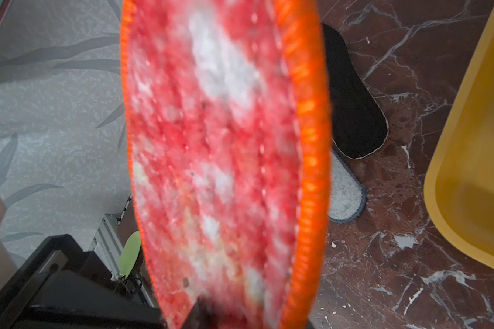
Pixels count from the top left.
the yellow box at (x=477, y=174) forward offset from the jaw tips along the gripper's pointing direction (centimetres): 15.5
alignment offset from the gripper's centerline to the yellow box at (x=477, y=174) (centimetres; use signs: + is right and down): 22.8, 2.7
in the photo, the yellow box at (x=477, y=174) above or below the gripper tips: above
